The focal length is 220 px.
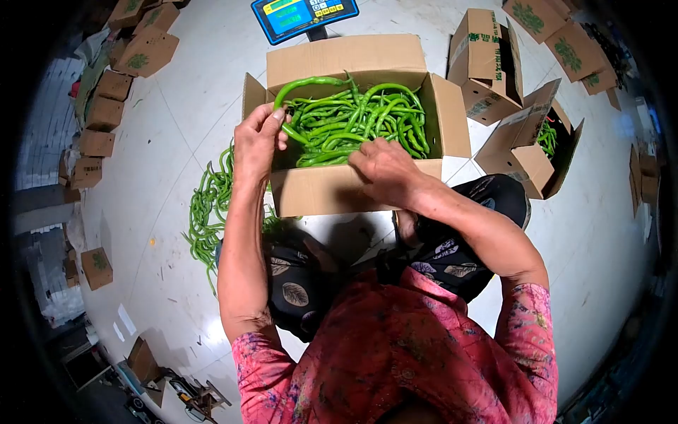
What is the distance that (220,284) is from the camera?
0.906 ft

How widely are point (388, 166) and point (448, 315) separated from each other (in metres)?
0.259

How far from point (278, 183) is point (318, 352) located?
12.54 inches

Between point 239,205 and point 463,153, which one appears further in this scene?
point 463,153

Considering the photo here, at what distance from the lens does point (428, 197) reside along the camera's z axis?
0.264m

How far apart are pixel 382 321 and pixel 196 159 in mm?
936

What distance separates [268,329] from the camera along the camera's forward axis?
0.974ft

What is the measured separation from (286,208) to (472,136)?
0.691m

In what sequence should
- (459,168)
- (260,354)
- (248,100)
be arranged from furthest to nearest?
(459,168), (248,100), (260,354)

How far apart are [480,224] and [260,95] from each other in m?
0.449

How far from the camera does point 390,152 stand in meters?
0.304

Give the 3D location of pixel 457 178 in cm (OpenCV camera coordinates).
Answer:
(39.3, -12.4, 68.6)

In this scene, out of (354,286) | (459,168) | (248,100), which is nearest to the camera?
(248,100)

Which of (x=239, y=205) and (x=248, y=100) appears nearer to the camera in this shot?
(x=239, y=205)

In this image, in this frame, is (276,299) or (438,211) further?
(276,299)

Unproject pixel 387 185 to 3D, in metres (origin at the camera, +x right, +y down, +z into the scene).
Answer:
(0.058, -0.039, 0.291)

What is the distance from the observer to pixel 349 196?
0.418 m

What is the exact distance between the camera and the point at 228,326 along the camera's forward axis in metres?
0.273

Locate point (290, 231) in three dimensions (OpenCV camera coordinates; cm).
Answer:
(-18.7, 6.0, 72.2)

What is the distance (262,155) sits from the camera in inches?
10.10

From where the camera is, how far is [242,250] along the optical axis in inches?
10.94

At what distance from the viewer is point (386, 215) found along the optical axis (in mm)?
728

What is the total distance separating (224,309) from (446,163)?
78.9 cm
